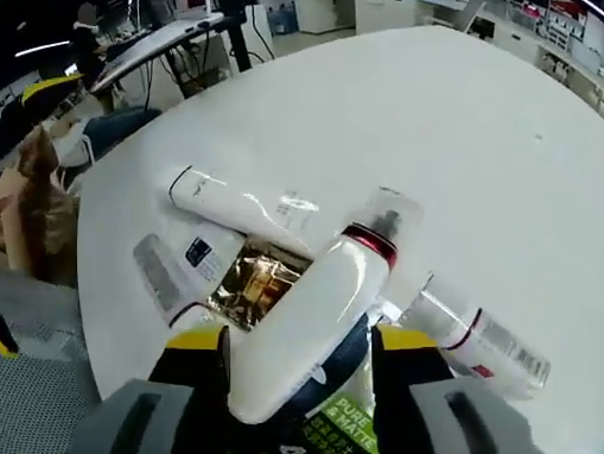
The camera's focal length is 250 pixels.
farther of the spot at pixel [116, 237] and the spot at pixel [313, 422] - the spot at pixel [116, 237]
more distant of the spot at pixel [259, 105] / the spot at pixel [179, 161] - the spot at pixel [259, 105]
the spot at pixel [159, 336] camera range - 15.9 cm
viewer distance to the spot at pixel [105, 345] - 15.6 cm
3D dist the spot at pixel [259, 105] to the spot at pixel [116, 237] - 25.0 cm
